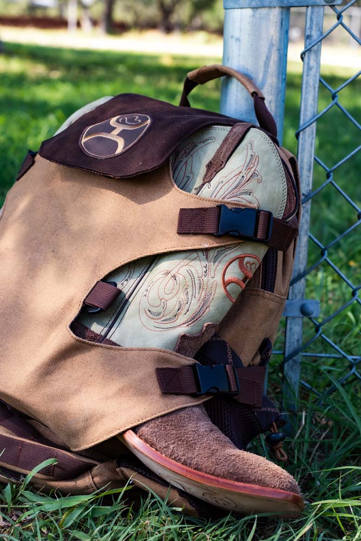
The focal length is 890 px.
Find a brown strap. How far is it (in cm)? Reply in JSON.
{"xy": [237, 224], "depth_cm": 86.2}
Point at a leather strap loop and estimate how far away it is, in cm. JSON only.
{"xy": [242, 79], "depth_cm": 95.2}
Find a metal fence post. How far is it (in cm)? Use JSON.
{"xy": [307, 187], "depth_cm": 99.2}
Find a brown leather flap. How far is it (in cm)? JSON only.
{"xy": [126, 136], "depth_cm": 93.5}
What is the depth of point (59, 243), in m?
0.92
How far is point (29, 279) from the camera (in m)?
0.91
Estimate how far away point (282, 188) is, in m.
0.89
